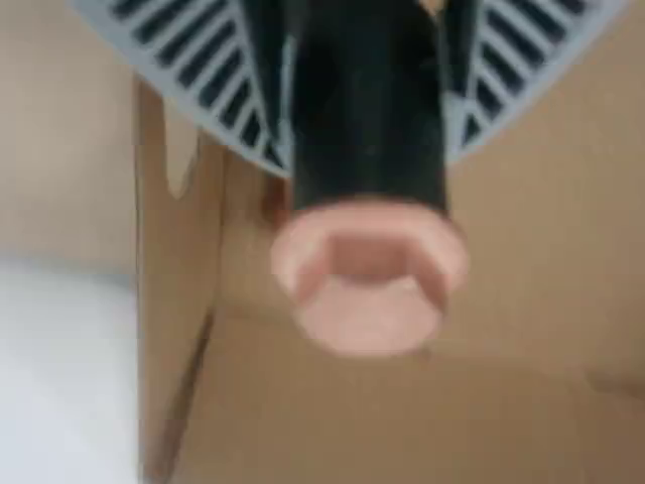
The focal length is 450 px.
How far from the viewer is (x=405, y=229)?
9.3 centimetres

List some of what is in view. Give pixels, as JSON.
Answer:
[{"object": "black sleeve", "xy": [368, 122]}, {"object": "cardboard box", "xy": [484, 403]}]
